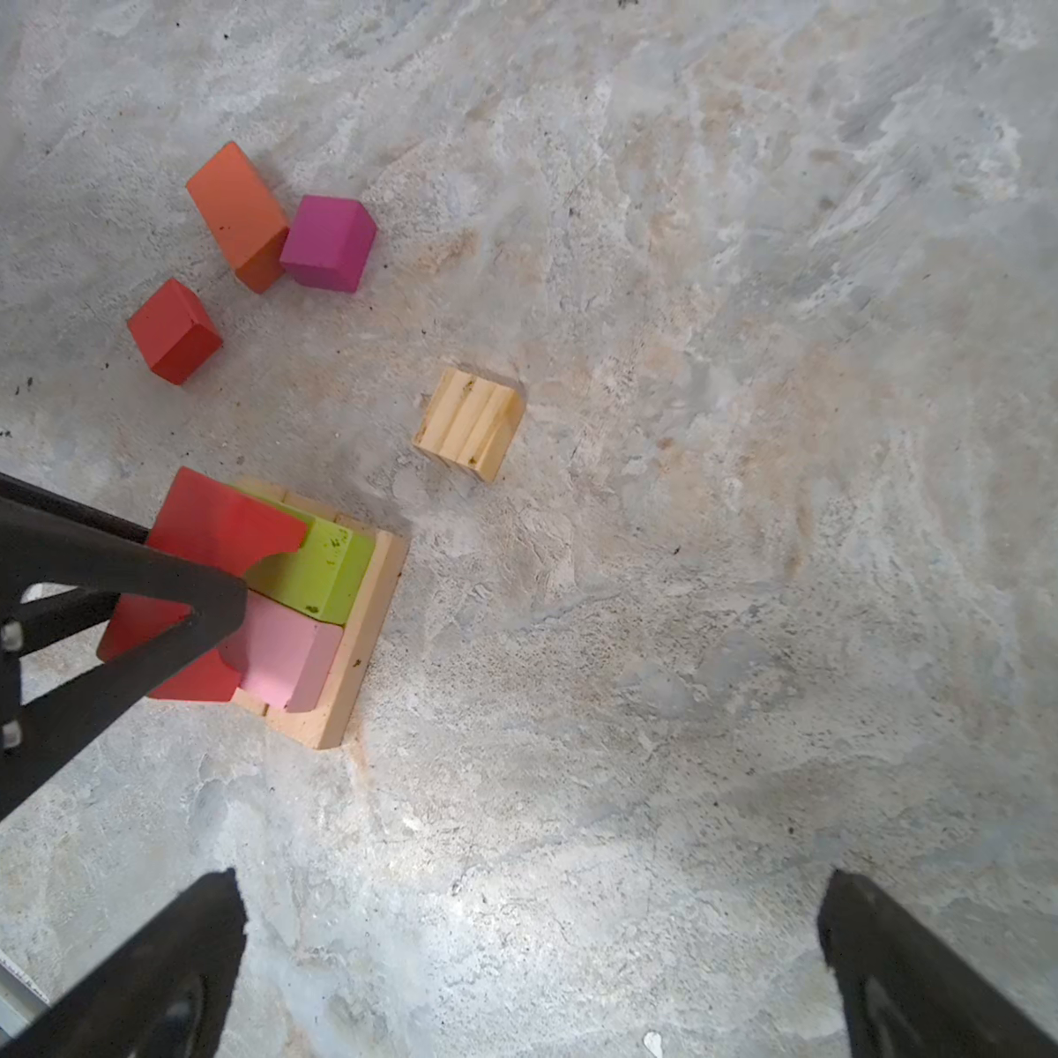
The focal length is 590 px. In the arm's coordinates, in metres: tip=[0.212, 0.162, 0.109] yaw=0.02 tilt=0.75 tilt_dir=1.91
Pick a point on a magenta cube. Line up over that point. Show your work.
Magenta cube: pixel (331, 233)
Spot straight below the gripper: (611, 817)
Gap right in the image ≈ -0.102 m
Gap up in the image ≈ 0.210 m
Image right, in the arm's axes = (cos(yaw), sin(yaw)) = (cos(0.02), sin(0.02)) = (1.000, 0.020)
Image up, in the arm's axes = (-sin(yaw), cos(yaw)) = (-0.020, 1.000)
Move = gap right × image right + gap up × image up = -0.102 × (1.000, 0.020) + 0.210 × (-0.020, 1.000) = (-0.106, 0.208) m
Goal = tip + move = (0.212, 0.162) + (-0.106, 0.208) = (0.106, 0.370) m
Distance to move = √((-0.106)² + 0.208²) = 0.233 m
Already lined up (within 0.02 m)? 0.233 ≥ 0.02, so no
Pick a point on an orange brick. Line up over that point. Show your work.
Orange brick: pixel (243, 214)
Spot straight below the gripper: (611, 817)
Gap right in the image ≈ -0.147 m
Gap up in the image ≈ 0.230 m
Image right, in the arm's axes = (cos(yaw), sin(yaw)) = (cos(0.02), sin(0.02)) = (1.000, 0.020)
Image up, in the arm's axes = (-sin(yaw), cos(yaw)) = (-0.020, 1.000)
Move = gap right × image right + gap up × image up = -0.147 × (1.000, 0.020) + 0.230 × (-0.020, 1.000) = (-0.152, 0.227) m
Goal = tip + move = (0.212, 0.162) + (-0.152, 0.227) = (0.060, 0.389) m
Distance to move = √((-0.152)² + 0.227²) = 0.273 m
Already lined up (within 0.02 m)? 0.273 ≥ 0.02, so no
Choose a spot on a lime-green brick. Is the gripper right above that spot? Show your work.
Lime-green brick: pixel (314, 578)
Spot straight below the gripper: (611, 817)
Gap right in the image ≈ -0.092 m
Gap up in the image ≈ 0.072 m
Image right, in the arm's axes = (cos(yaw), sin(yaw)) = (cos(0.02), sin(0.02)) = (1.000, 0.020)
Image up, in the arm's axes = (-sin(yaw), cos(yaw)) = (-0.020, 1.000)
Move = gap right × image right + gap up × image up = -0.092 × (1.000, 0.020) + 0.072 × (-0.020, 1.000) = (-0.093, 0.070) m
Goal = tip + move = (0.212, 0.162) + (-0.093, 0.070) = (0.119, 0.232) m
Distance to move = √((-0.093)² + 0.070²) = 0.116 m
Lined up (within 0.02 m)? 0.116 ≥ 0.02, so no
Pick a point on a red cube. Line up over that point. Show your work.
Red cube: pixel (173, 328)
Spot straight below the gripper: (611, 817)
Gap right in the image ≈ -0.179 m
Gap up in the image ≈ 0.186 m
Image right, in the arm's axes = (cos(yaw), sin(yaw)) = (cos(0.02), sin(0.02)) = (1.000, 0.020)
Image up, in the arm's axes = (-sin(yaw), cos(yaw)) = (-0.020, 1.000)
Move = gap right × image right + gap up × image up = -0.179 × (1.000, 0.020) + 0.186 × (-0.020, 1.000) = (-0.183, 0.182) m
Goal = tip + move = (0.212, 0.162) + (-0.183, 0.182) = (0.029, 0.344) m
Distance to move = √((-0.183)² + 0.182²) = 0.258 m
Already lined up (within 0.02 m)? 0.258 ≥ 0.02, so no
